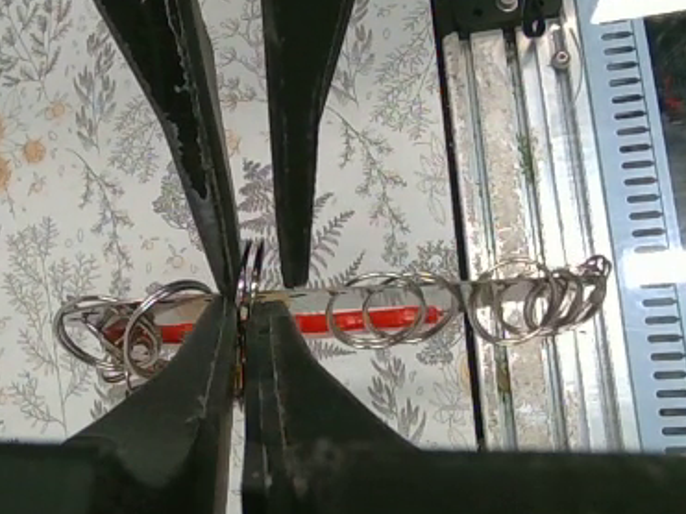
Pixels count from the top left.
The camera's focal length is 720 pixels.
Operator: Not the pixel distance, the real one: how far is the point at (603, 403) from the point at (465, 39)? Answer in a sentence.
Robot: The actual distance between the point at (603, 403) and the point at (465, 39) is close to 25.8 cm.
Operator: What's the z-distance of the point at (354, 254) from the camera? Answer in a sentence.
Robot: From the lens, the point at (354, 254) is about 50.1 cm away.
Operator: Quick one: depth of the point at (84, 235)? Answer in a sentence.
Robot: Looking through the camera, the point at (84, 235) is about 53.2 cm away.
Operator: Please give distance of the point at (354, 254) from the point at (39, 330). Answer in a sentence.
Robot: The distance separating the point at (354, 254) and the point at (39, 330) is roughly 24.5 cm.
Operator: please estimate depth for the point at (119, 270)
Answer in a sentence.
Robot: In camera coordinates, the point at (119, 270) has a depth of 52.3 cm.
